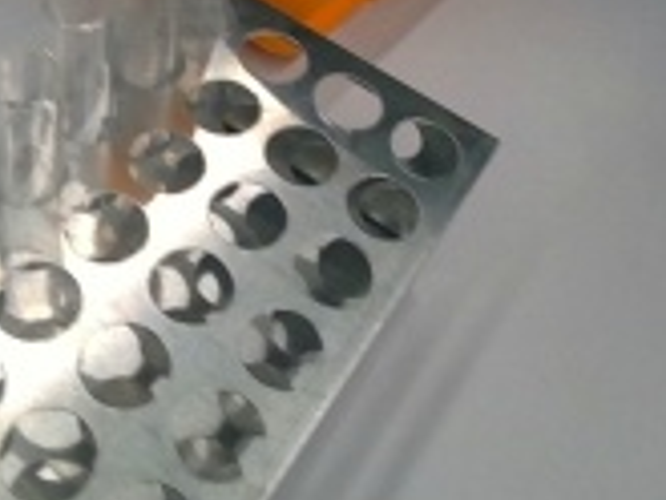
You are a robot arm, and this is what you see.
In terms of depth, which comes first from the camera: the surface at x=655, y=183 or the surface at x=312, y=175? the surface at x=312, y=175
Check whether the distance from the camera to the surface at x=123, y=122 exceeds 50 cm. no
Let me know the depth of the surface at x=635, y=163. approximately 35.0 cm
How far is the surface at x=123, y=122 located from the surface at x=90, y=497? approximately 8.9 cm
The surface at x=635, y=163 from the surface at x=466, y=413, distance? approximately 13.3 cm
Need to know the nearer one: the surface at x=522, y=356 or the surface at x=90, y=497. the surface at x=90, y=497
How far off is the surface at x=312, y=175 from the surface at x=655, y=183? approximately 18.2 cm
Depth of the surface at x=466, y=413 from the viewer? approximately 27.8 cm
